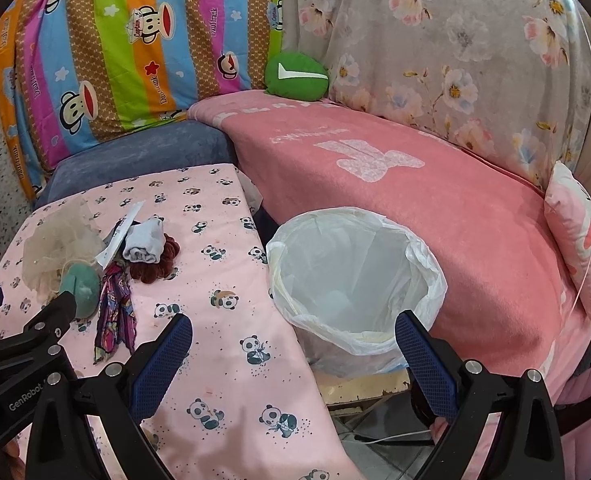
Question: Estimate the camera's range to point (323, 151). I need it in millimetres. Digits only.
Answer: 572

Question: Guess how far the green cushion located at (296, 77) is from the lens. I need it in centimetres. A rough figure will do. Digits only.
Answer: 112

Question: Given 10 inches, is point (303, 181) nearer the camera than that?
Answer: No.

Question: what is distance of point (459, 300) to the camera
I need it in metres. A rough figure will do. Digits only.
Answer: 0.34

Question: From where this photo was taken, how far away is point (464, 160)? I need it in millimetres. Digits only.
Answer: 682

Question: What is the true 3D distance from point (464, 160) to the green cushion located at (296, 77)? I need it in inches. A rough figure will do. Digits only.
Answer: 36

